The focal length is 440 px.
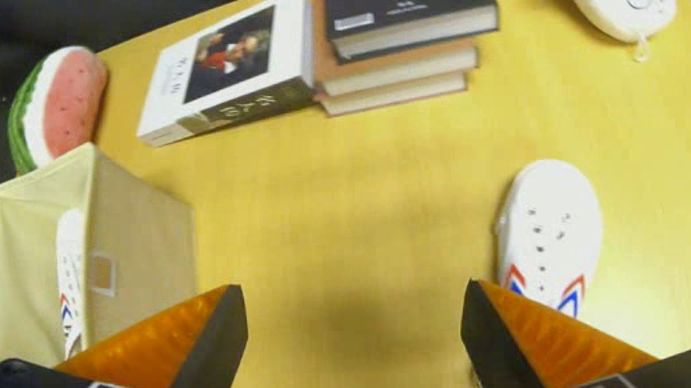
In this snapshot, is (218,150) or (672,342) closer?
(672,342)

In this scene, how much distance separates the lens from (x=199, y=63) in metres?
0.540

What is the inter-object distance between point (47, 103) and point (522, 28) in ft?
2.190

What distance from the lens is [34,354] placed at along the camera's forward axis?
1.272 ft

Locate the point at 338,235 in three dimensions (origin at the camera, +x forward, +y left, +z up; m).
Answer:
(0.437, 0.007, -0.048)

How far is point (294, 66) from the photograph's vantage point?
1.459 ft

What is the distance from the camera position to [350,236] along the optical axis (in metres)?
0.432

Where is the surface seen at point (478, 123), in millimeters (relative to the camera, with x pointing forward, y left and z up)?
(432, -137, 81)

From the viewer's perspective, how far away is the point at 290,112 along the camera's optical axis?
527 millimetres

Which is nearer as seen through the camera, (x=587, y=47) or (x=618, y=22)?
(x=618, y=22)

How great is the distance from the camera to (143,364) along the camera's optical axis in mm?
99

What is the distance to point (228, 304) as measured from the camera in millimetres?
145

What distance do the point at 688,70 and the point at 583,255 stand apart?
11.29 inches

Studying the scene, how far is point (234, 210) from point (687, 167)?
0.484 metres

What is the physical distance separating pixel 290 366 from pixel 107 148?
0.478m

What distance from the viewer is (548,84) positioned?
1.374ft

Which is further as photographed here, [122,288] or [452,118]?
[452,118]

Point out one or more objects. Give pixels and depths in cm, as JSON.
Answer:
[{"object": "white perforated foam clog", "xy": [548, 238], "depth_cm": 31.1}, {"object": "beige fabric storage box", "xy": [24, 267], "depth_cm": 41.8}]
